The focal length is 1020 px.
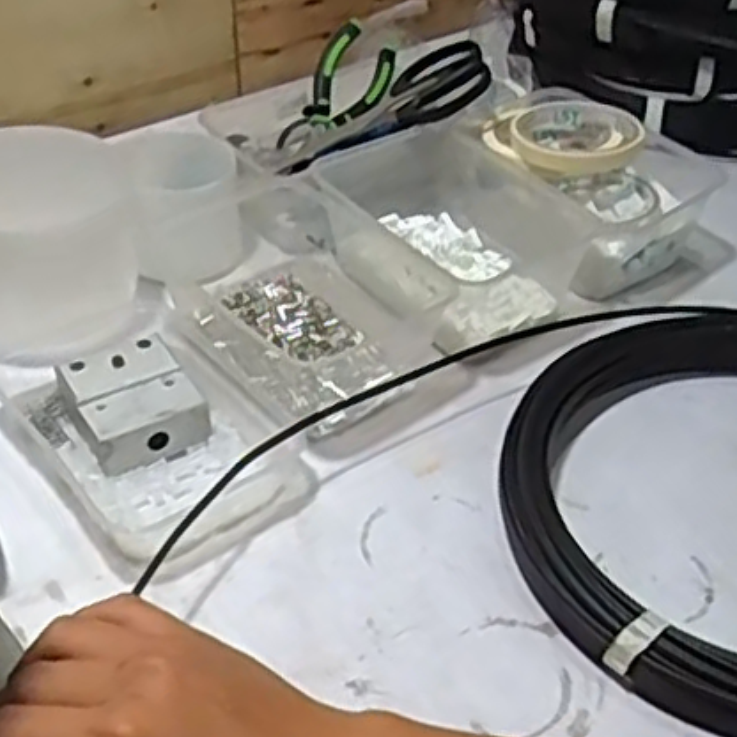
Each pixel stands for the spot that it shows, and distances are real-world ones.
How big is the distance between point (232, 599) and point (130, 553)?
58 mm

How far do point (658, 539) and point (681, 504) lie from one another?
0.029 metres

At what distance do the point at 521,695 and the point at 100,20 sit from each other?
29.06 inches

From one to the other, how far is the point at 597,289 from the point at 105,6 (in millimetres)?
536

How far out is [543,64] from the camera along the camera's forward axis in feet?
2.950

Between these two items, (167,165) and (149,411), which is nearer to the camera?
(149,411)

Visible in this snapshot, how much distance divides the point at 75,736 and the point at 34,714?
22mm

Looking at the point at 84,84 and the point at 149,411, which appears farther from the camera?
the point at 84,84

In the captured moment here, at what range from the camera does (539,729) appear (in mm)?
437

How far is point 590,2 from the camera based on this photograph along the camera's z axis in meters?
0.803

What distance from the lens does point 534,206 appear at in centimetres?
69.2

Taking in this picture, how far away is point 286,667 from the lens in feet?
1.521

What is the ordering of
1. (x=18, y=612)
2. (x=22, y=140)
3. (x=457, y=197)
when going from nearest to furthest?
1. (x=18, y=612)
2. (x=22, y=140)
3. (x=457, y=197)

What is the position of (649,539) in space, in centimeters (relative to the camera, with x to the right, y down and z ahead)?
(14.5, 8.8, 51.9)

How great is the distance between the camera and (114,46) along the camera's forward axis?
96.0cm

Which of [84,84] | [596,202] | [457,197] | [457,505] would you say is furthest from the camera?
[84,84]

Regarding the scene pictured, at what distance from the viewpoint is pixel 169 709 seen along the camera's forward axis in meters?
0.336

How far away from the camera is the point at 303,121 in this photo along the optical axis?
0.773m

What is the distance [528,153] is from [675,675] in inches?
14.84

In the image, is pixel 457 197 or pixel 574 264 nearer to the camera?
pixel 574 264

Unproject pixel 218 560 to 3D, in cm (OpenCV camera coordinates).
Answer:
(-7.5, 9.7, 51.4)

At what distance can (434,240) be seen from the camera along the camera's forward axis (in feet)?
2.334

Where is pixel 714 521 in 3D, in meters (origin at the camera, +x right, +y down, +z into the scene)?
(0.182, 0.080, 0.527)
